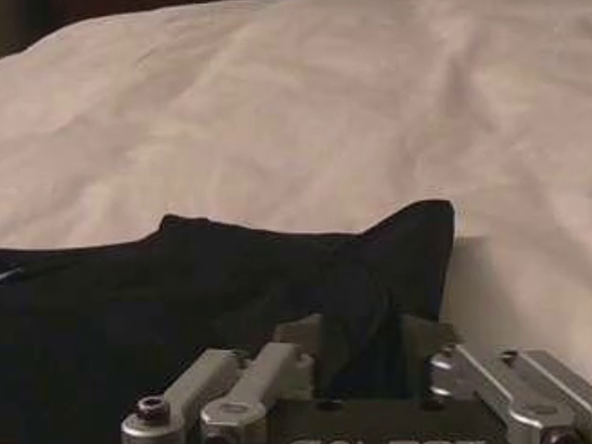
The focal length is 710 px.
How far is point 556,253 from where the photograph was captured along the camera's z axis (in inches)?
13.43

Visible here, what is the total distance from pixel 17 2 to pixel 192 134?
2.579 metres

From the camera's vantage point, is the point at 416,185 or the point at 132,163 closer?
the point at 416,185

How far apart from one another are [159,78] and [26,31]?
7.843ft

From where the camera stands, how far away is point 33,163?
55.8 cm

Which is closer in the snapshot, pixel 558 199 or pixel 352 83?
pixel 558 199

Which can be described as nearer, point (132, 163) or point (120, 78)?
point (132, 163)

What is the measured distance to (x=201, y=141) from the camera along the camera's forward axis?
0.552 metres

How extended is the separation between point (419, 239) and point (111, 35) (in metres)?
1.033

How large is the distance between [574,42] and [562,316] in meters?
0.406

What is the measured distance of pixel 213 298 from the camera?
13.15 inches

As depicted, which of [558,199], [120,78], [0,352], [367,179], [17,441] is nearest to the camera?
[17,441]

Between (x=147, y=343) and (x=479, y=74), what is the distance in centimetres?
40.3

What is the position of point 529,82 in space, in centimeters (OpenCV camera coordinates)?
(18.7, -11.2, 55.3)

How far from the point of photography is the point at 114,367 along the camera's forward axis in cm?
30.0

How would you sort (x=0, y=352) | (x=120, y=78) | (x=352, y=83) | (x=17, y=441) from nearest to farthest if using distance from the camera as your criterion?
1. (x=17, y=441)
2. (x=0, y=352)
3. (x=352, y=83)
4. (x=120, y=78)

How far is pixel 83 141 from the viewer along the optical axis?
0.593 m

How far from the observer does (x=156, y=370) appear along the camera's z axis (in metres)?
0.294

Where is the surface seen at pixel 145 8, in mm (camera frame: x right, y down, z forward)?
(-598, -854, 2801)

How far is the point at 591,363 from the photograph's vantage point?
26.7cm

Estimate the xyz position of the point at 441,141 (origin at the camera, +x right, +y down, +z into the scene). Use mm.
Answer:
(103, -57, 496)

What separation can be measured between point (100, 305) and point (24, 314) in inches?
1.41

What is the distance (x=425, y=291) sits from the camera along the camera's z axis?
0.943 ft
